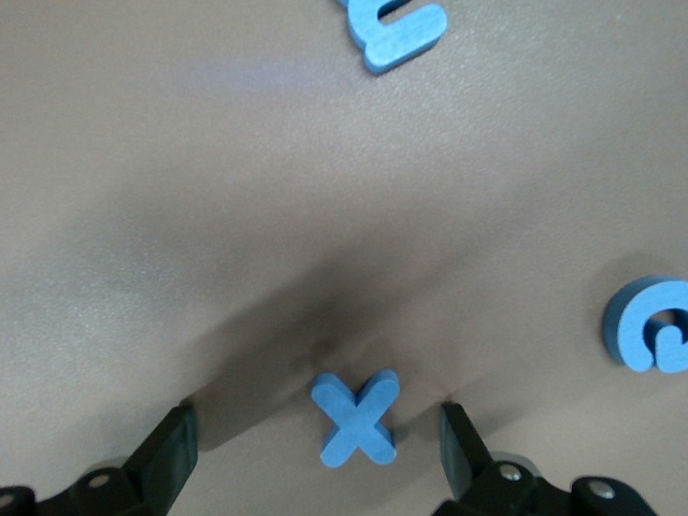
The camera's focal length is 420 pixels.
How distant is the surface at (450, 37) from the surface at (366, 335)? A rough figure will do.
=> approximately 95 mm
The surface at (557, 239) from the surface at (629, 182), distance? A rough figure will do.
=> approximately 27 mm
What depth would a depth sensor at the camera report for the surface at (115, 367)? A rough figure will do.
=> approximately 141 mm
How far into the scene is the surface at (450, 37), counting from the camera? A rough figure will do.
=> approximately 120 mm
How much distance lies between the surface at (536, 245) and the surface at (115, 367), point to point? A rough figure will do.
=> approximately 146 mm
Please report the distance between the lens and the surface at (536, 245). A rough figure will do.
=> approximately 132 mm
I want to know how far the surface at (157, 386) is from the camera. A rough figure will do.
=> approximately 142 mm
